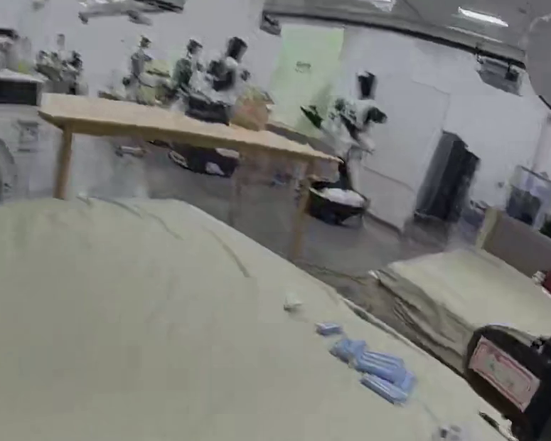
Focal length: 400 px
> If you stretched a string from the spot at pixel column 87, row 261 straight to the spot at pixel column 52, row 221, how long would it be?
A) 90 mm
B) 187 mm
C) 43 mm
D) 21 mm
B
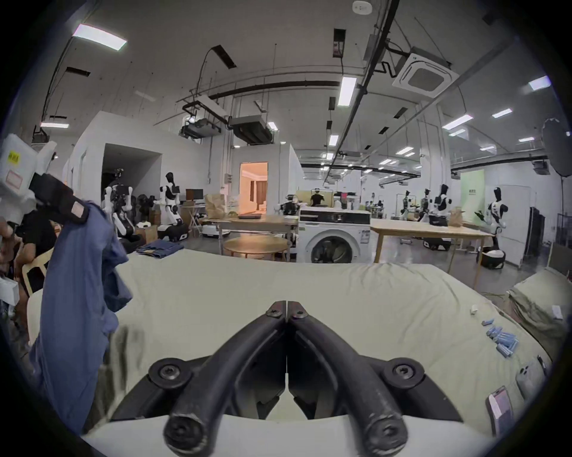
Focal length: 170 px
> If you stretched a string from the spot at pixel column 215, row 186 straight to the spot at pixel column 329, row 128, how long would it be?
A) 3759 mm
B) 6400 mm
B
